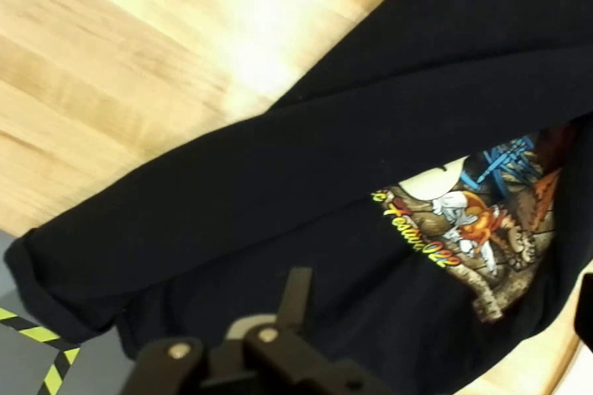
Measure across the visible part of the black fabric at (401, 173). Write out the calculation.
True size ≈ 22.9 cm
Edges: (326, 56), (513, 346)
Apparent size = √((513 − 326)² + (346 − 56)²) = 345 px
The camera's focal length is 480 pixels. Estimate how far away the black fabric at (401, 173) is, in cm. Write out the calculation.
Distance = focal length × true size / apparent size = 480 × 22.9 / 345 = 31.9 cm
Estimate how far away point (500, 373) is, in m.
0.403
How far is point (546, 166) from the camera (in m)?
0.335
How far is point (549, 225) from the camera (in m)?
0.331
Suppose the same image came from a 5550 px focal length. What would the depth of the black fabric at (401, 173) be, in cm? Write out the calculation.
Distance = focal length × true size / apparent size = 5550 × 22.9 / 345 = 368.4 cm
